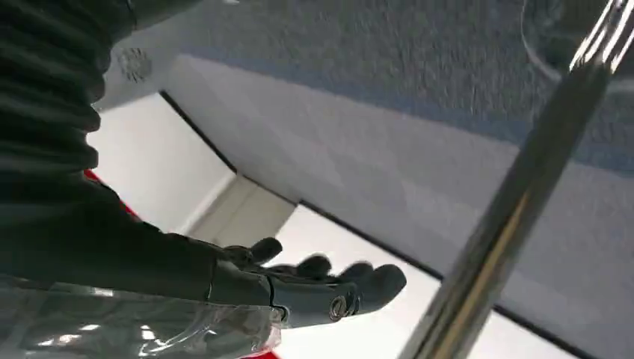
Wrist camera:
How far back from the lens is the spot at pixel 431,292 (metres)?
2.421 metres
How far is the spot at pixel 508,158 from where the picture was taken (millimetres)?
1050 millimetres
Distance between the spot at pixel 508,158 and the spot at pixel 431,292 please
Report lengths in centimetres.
165.8 centimetres
